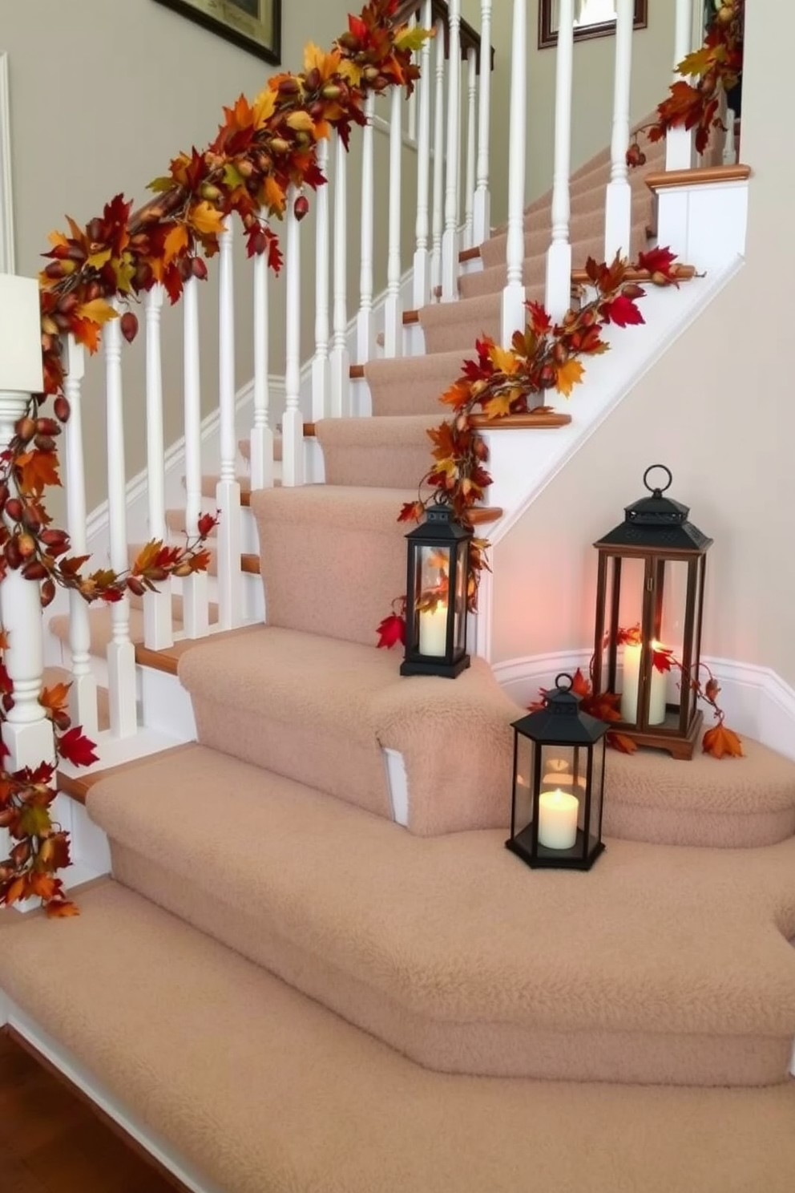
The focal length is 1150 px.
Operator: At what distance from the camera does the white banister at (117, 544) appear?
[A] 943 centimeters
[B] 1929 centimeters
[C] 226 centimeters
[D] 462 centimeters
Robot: [C] 226 centimeters
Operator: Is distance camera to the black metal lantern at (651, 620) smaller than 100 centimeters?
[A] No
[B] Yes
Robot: [A] No
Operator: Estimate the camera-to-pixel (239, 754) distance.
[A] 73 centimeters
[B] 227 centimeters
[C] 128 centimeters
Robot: [B] 227 centimeters
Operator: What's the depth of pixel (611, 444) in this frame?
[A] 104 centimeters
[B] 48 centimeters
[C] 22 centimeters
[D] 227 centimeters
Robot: [D] 227 centimeters
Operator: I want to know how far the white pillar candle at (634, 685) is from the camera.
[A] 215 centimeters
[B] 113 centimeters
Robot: [A] 215 centimeters
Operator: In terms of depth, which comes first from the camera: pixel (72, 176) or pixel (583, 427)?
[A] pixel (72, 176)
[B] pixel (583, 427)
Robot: [B] pixel (583, 427)
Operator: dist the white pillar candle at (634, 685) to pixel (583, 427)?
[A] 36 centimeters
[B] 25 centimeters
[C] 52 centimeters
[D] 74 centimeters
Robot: [C] 52 centimeters
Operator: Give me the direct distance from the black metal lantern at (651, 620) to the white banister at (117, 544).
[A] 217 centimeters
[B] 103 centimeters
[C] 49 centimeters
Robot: [B] 103 centimeters
